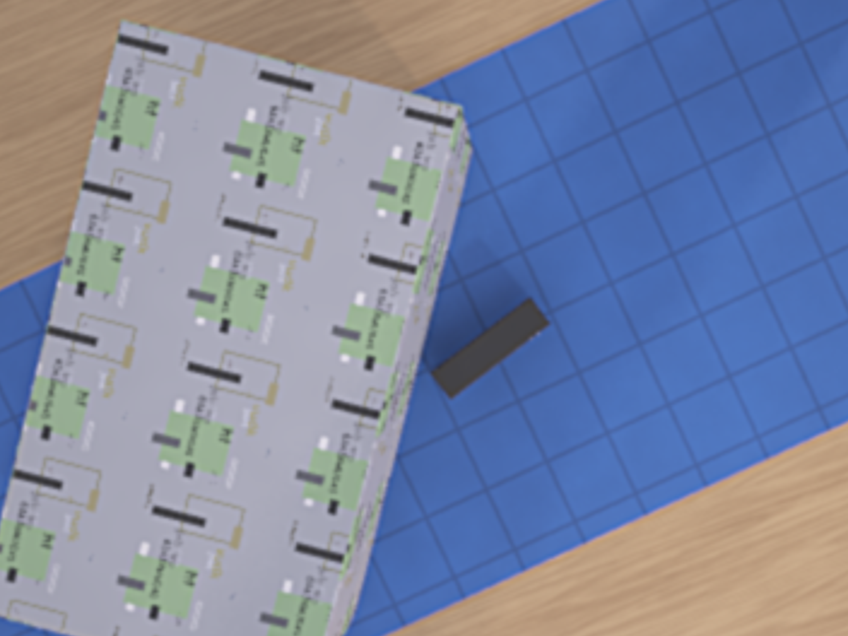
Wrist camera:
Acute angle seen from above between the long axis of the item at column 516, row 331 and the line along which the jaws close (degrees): 39
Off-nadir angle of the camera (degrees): 6
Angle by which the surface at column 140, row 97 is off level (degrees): 0
